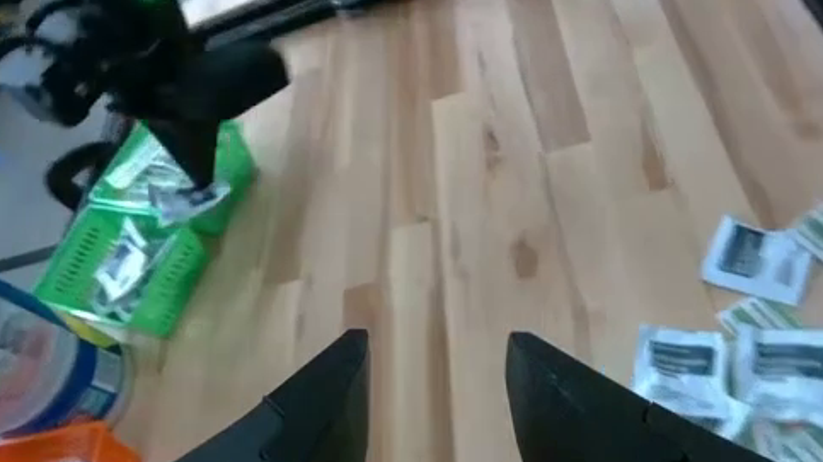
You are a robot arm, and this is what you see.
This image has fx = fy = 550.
Input: Should the gripper translate right or left in the image frame to decrease separation from the orange bin near [80, 447]?
Output: Left.
Input: Would a 36 cm advance along the gripper axis move the fingertips beyond the level of the orange bin near [80, 447]? Return a boolean.
Output: True
Input: The square white packet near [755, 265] right of jaws? Return a boolean.
Output: True
Input: Tell me whether the orange bin near [80, 447] needs to go down or up in the image to reach the square white packet.
Output: Up.
Input: Would advancing the gripper 30 cm along its pointing direction carry the fingertips beyond the point level with the square white packet? Return a boolean.
Output: True
